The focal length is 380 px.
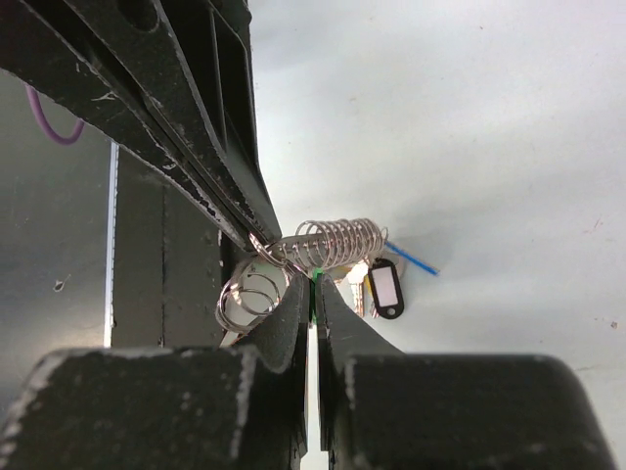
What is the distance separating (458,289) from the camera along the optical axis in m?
0.288

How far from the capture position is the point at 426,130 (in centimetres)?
32.2

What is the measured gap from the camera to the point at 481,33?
1.075ft

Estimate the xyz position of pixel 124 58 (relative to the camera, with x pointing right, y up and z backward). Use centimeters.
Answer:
(-4.8, 4.4, -9.4)

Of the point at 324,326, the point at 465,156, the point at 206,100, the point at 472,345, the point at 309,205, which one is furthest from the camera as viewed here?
the point at 309,205

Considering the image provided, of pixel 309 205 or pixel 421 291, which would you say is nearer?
pixel 421 291

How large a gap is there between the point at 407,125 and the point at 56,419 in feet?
1.090

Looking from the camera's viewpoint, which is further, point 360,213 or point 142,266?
point 142,266

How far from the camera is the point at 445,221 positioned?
30.2 centimetres

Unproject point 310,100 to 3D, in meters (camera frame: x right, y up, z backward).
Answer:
(-0.007, 0.129, -0.361)

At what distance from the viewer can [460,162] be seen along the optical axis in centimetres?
30.9

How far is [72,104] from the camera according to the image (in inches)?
3.90

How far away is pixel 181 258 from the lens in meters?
0.357

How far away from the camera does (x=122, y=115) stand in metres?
0.103

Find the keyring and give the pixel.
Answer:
(328, 242)

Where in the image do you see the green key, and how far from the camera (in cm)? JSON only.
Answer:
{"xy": [317, 277], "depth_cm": 13.8}

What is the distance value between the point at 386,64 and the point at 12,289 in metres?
0.452

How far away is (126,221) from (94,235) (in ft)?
0.138

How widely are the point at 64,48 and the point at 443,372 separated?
108 millimetres
